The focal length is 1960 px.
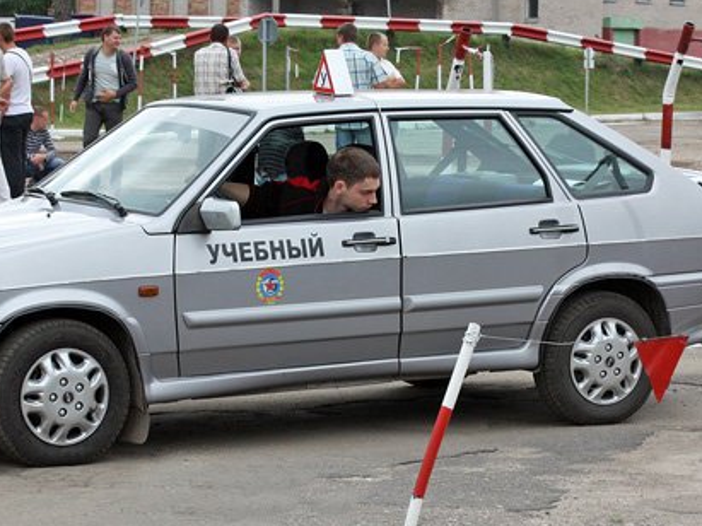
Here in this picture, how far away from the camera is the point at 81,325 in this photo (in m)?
8.42

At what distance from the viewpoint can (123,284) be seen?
8501mm

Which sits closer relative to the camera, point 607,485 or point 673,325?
point 607,485

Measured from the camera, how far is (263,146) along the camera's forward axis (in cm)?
899

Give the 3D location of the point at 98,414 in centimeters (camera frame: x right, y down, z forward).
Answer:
(-109, 65, 845)

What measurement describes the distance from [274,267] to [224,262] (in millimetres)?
239

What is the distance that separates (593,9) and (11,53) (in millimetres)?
59488

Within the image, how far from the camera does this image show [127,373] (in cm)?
856

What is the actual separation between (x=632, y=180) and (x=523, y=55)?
46.5m

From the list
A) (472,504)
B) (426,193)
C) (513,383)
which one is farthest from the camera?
(513,383)

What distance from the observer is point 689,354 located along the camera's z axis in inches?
471

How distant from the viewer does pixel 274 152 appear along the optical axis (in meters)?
9.04

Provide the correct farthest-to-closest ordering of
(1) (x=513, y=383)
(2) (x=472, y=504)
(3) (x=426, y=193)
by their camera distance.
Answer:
(1) (x=513, y=383) → (3) (x=426, y=193) → (2) (x=472, y=504)

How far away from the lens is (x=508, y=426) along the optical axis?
380 inches

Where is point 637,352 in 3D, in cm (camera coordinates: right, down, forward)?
(138, 43, 941)

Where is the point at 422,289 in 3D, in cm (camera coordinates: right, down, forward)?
(33, 12, 913)

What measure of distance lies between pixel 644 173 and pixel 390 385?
198cm

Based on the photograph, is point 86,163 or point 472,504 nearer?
point 472,504

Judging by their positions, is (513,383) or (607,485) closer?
(607,485)

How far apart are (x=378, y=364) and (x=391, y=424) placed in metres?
0.72

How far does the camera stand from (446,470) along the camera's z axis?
852 cm

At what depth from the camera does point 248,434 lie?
9391mm

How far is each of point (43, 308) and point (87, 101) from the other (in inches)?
480
